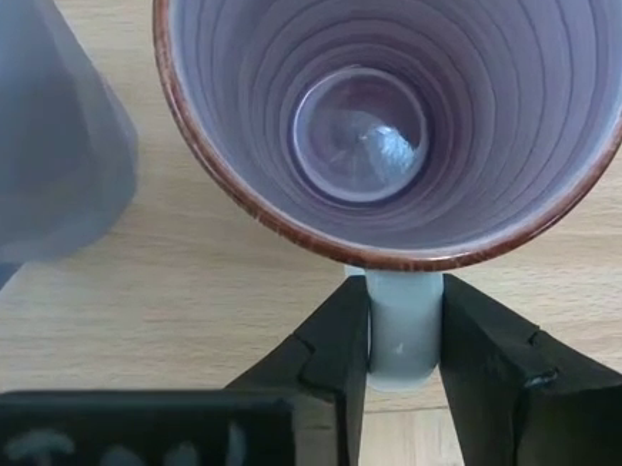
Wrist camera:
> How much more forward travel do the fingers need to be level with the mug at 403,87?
62 mm
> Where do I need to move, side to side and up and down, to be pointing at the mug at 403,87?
right 6 mm, up 40 mm
